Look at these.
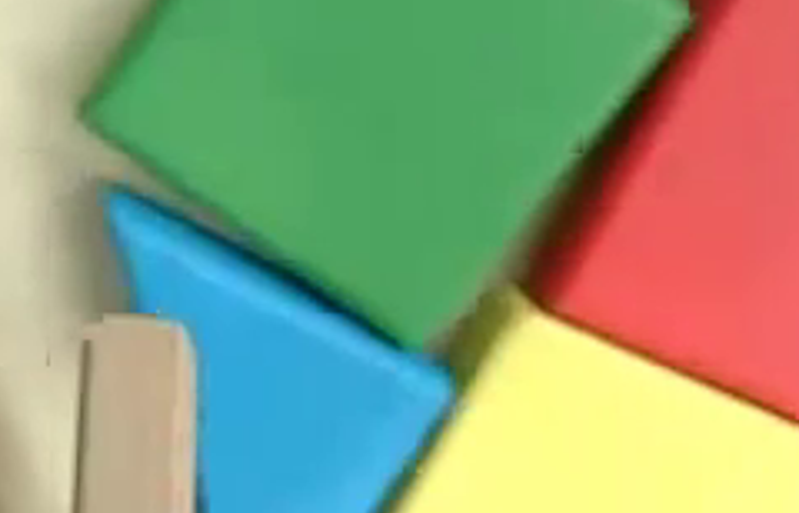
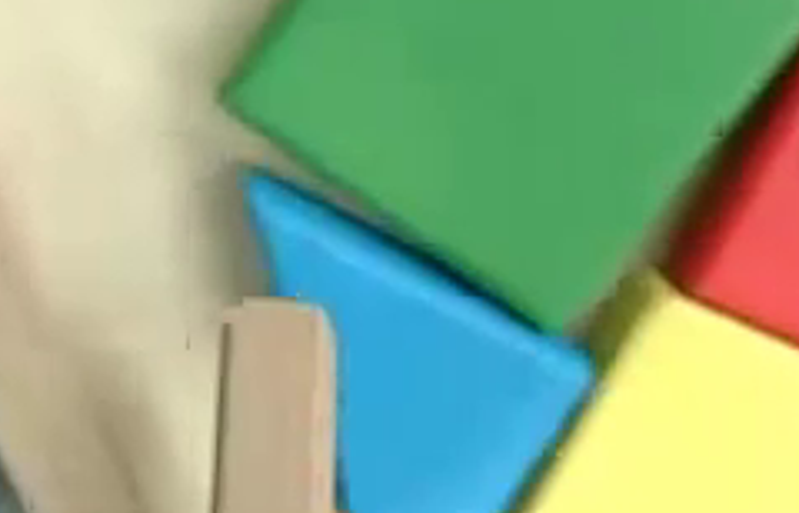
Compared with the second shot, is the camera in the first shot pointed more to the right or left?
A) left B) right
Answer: B
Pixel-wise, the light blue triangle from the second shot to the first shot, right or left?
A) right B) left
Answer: B
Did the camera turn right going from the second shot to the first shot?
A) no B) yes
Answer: B
